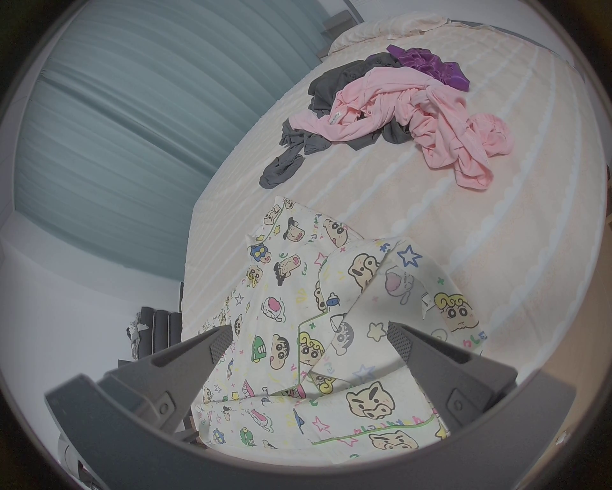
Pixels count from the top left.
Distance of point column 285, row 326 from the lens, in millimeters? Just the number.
242

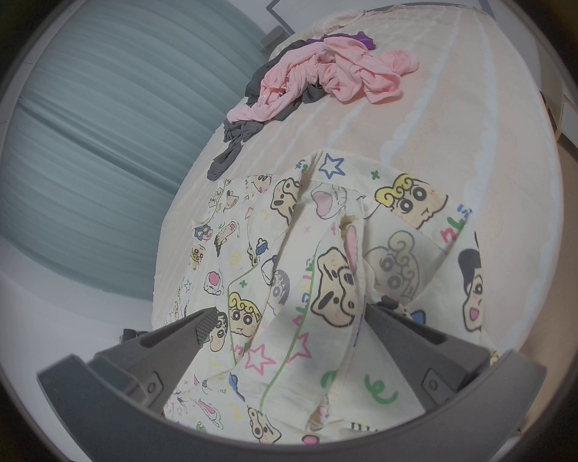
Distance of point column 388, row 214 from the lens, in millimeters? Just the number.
99

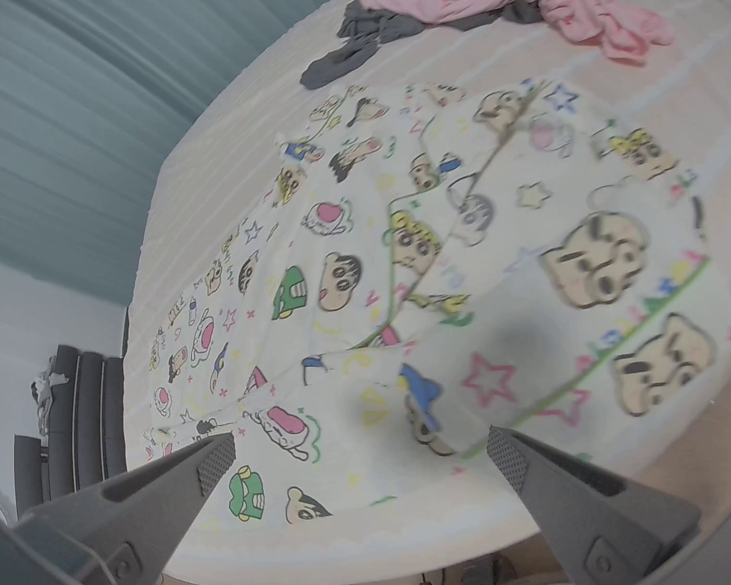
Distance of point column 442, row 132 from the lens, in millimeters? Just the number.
196

